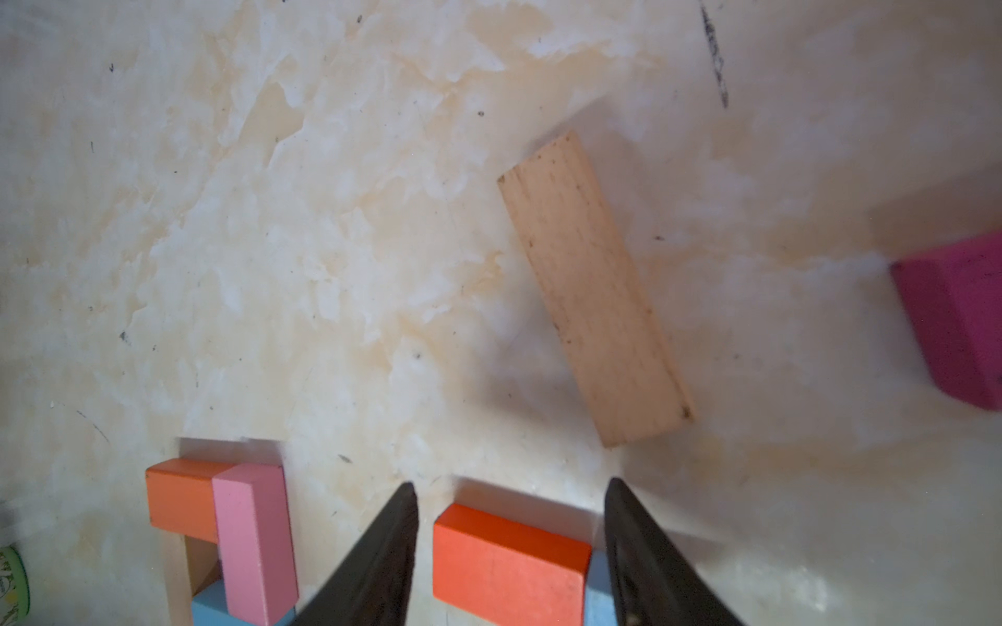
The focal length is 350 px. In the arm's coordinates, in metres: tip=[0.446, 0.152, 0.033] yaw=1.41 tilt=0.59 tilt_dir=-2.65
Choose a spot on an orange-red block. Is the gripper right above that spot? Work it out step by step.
Orange-red block: at (510, 558)
Going straight down, the gripper lands at: (530, 473)
Error right in the picture ≈ -0.003 m
Error up in the picture ≈ -0.021 m
Picture right, in the arm's axes = (cos(yaw), sin(yaw)) = (cos(1.41), sin(1.41)) = (0.160, 0.987)
Picture up, in the arm's axes = (-sin(yaw), cos(yaw)) = (-0.987, 0.160)
Move = error right · picture right + error up · picture up = -0.003 · (0.160, 0.987) + (-0.021) · (-0.987, 0.160) = (0.020, -0.006) m
Goal = tip + move = (0.446, 0.152) + (0.020, -0.006) = (0.466, 0.146) m
Length of the move = √(0.020² + (-0.006)²) = 0.021 m
Lined up (within 0.02 m)? 0.021 ≥ 0.02, so no
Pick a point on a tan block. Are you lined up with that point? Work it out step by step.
Tan block: at (591, 292)
Going straight down, the gripper lands at: (530, 473)
Error right in the picture ≈ 0.022 m
Error up in the picture ≈ 0.054 m
Picture right, in the arm's axes = (cos(yaw), sin(yaw)) = (cos(1.41), sin(1.41)) = (0.160, 0.987)
Picture up, in the arm's axes = (-sin(yaw), cos(yaw)) = (-0.987, 0.160)
Move = error right · picture right + error up · picture up = 0.022 · (0.160, 0.987) + 0.054 · (-0.987, 0.160) = (-0.050, 0.030) m
Goal = tip + move = (0.446, 0.152) + (-0.050, 0.030) = (0.396, 0.182) m
Length of the move = √((-0.050)² + 0.030²) = 0.058 m
Lined up (within 0.02 m)? 0.058 ≥ 0.02, so no
